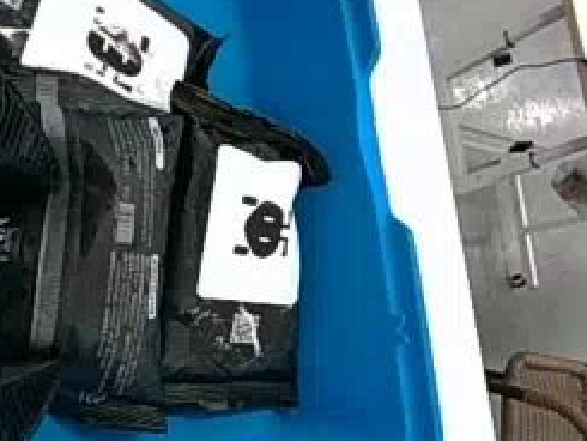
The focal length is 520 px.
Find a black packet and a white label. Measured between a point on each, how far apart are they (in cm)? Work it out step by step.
Black packet: at (231, 295), depth ≈ 23.8 cm
White label: at (252, 245), depth ≈ 24.2 cm
Difference across the image ≈ 2.5 cm
Depth difference = 24.2 − 23.8 = 0.4 cm
Distance = √(difference across the image² + depth difference²) = √(2.5² + 0.4²) = 2.5 cm
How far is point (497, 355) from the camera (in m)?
1.845
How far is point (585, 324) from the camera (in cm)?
236.6
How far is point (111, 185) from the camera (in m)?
0.195
